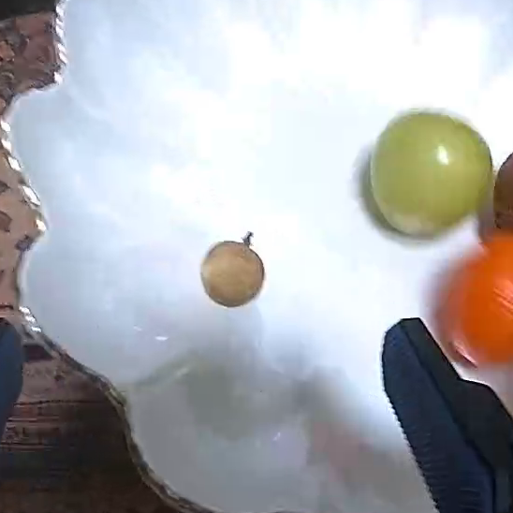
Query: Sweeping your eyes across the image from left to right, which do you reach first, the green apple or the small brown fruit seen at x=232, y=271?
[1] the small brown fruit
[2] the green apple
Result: [1] the small brown fruit
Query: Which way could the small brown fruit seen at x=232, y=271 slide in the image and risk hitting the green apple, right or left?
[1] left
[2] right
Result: [2] right
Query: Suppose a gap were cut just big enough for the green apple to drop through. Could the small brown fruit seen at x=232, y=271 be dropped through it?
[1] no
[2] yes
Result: [2] yes
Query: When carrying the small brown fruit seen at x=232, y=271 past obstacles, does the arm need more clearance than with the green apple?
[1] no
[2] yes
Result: [1] no
